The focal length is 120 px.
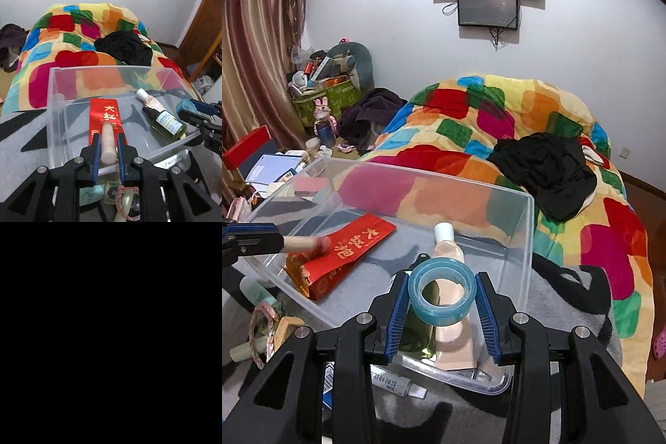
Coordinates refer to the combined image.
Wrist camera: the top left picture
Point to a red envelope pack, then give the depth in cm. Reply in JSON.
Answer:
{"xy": [99, 111], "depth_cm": 22.0}

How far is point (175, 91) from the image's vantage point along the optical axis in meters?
0.252

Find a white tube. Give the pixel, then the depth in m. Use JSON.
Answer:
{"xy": [170, 159], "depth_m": 0.177}

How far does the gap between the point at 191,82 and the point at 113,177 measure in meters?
1.636

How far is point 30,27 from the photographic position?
3.332 ft

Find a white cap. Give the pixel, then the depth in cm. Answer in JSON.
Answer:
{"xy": [142, 94], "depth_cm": 25.3}

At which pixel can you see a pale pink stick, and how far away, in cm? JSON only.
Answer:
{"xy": [108, 146], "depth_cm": 11.0}

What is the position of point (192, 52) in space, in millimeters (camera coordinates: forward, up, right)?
(1657, 1029, 1486)

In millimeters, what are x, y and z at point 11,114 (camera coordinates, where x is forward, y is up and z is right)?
(186, -10, -199)

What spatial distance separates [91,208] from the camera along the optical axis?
12.7 centimetres

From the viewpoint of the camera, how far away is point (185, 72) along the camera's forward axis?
5.251 feet

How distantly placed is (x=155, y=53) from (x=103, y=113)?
1.984 ft

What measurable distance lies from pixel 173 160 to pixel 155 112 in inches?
3.66

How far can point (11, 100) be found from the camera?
29.0 cm

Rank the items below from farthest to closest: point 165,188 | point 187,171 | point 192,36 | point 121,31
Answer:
point 192,36 → point 121,31 → point 187,171 → point 165,188

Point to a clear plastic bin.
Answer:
[54, 101]

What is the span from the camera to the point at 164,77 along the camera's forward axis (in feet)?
0.861

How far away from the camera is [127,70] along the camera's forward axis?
0.712 feet

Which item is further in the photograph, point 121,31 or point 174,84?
point 121,31

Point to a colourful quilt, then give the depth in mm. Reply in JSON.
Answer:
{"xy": [74, 43], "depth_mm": 503}

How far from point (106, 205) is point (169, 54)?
2.283 meters

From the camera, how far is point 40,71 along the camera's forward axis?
0.323 m

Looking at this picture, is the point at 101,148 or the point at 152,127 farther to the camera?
the point at 152,127
